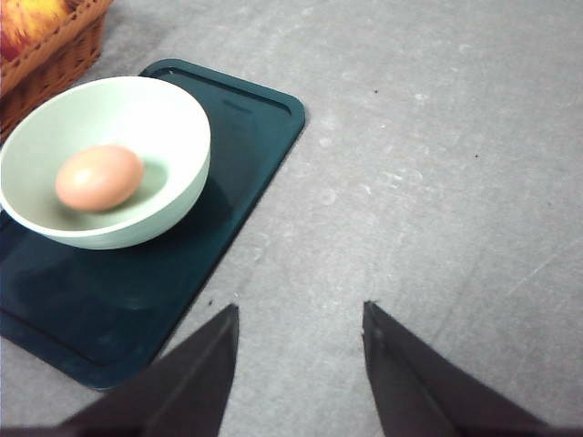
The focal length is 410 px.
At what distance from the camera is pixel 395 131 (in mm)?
352

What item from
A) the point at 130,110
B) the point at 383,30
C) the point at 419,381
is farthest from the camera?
the point at 383,30

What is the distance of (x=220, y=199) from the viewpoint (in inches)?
12.27

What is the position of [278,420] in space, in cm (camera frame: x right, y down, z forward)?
(-1.2, 11.6, 23.6)

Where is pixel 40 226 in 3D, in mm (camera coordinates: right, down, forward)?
(-148, 5, 237)

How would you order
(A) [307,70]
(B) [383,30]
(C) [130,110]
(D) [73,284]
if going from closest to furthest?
(D) [73,284] → (C) [130,110] → (A) [307,70] → (B) [383,30]

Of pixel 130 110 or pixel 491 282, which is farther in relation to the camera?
pixel 130 110

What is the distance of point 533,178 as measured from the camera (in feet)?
1.063

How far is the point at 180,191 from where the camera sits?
0.805 ft

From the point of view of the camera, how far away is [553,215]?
12.05 inches

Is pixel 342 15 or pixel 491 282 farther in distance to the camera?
pixel 342 15

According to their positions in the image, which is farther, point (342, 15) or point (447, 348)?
point (342, 15)

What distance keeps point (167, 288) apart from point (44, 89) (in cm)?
21.6

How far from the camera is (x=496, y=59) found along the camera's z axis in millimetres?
400

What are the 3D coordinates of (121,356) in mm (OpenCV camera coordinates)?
(-108, 84, 251)

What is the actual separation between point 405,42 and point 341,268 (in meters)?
0.260

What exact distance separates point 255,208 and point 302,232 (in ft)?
0.136

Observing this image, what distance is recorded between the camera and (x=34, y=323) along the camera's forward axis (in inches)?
10.34

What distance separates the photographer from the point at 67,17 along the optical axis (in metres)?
0.324

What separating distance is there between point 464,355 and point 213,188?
20.8 cm

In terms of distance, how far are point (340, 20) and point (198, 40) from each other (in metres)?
0.149

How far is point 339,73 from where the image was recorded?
0.392 m

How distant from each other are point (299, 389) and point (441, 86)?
0.292 meters
